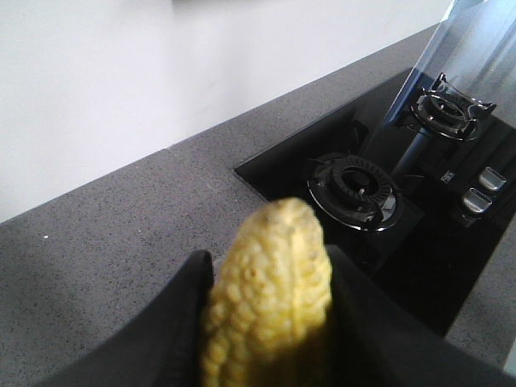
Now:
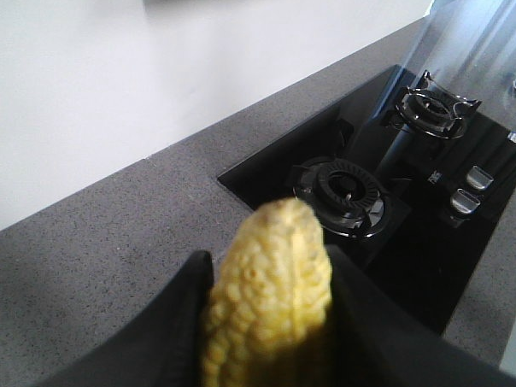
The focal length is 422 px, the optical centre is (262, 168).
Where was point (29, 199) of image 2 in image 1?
[58, 180]
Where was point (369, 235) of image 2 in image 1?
[381, 229]
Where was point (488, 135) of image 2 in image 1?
[503, 138]
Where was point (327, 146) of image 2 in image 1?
[342, 143]
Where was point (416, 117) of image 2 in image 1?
[430, 118]
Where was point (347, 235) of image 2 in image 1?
[359, 228]
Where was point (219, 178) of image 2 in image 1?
[236, 169]
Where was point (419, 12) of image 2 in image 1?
[438, 16]
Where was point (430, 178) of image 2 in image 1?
[443, 178]
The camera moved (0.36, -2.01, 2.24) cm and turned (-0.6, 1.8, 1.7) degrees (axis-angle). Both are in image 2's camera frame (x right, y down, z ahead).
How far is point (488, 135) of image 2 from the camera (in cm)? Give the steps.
Same point in image 1: (503, 138)
Lens distortion: small
With the camera's turn undone = (503, 138) rotated by (0.6, -1.8, -1.7) degrees = (485, 127)
Disparity in y = 127 - 135 = -8 px, too small to triangulate
Depth by eye ≈ 99.6 cm
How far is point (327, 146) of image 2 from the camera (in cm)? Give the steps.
Same point in image 1: (342, 143)
Lens distortion: small
With the camera's turn undone = (342, 143) rotated by (0.6, -1.8, -1.7) degrees = (328, 137)
Disparity in y = 137 - 146 = -9 px, too small to triangulate
Depth by eye ≈ 81.4 cm
